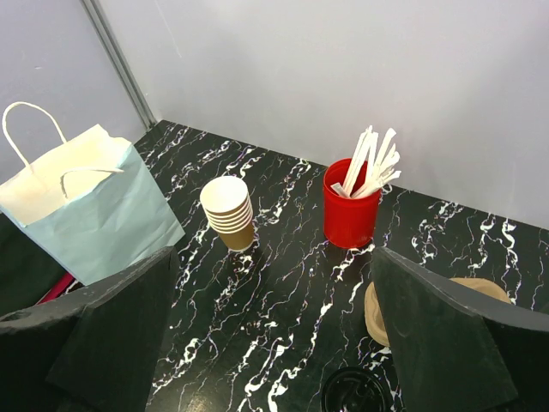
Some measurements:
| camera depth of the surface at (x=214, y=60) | 77 centimetres |
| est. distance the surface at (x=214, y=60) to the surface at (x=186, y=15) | 10 centimetres |
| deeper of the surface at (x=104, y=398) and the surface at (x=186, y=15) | The surface at (x=186, y=15) |
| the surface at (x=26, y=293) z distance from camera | 65 centimetres |
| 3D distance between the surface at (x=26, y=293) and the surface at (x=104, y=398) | 73 centimetres |
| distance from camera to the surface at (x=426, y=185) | 74 centimetres |
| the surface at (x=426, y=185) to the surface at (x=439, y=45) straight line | 31 centimetres |
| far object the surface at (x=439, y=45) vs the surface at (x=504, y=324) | The surface at (x=439, y=45) |
